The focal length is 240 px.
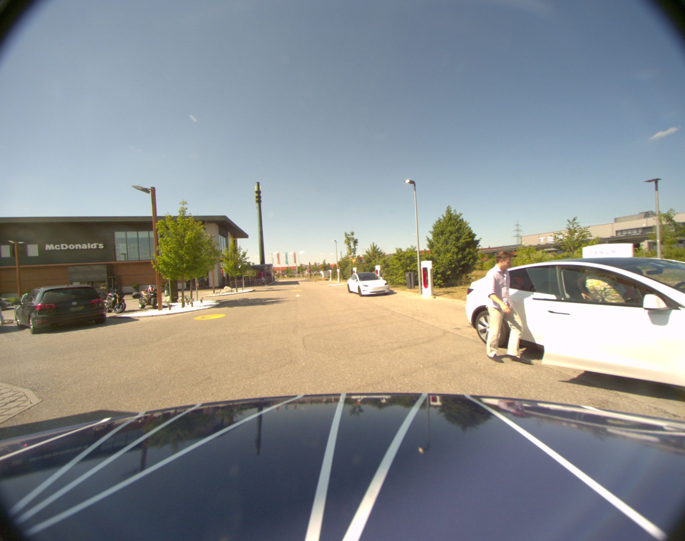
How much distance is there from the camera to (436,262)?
1515cm

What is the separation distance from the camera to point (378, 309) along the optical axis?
34.6 ft

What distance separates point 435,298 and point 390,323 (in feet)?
16.6

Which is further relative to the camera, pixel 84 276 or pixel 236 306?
pixel 84 276

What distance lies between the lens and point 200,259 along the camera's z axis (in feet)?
42.3

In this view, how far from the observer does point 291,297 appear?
1669cm

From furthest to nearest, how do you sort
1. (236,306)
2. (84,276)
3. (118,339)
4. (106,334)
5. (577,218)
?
(84,276)
(577,218)
(236,306)
(106,334)
(118,339)

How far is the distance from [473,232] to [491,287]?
1618 centimetres

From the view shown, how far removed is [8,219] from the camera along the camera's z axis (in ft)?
84.8

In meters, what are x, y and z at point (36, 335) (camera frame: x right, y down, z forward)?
(-10.05, 2.03, 7.85)

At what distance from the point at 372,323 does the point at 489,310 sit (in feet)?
14.4

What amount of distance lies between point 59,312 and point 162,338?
4.40 meters

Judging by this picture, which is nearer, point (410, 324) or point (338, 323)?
point (410, 324)

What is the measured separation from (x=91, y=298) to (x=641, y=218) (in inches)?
3161

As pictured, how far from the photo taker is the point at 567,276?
355 centimetres

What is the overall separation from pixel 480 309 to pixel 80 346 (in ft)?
31.6

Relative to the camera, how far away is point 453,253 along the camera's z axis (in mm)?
14886

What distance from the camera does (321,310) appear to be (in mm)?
10653

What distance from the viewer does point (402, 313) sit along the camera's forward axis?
30.4ft

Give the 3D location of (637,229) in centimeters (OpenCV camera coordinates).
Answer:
(5982, -891, 4906)

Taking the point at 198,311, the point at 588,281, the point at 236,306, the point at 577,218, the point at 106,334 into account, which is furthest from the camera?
the point at 577,218

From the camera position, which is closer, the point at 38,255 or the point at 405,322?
the point at 405,322

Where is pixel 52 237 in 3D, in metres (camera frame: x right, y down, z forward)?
(-34.00, -4.17, 28.10)
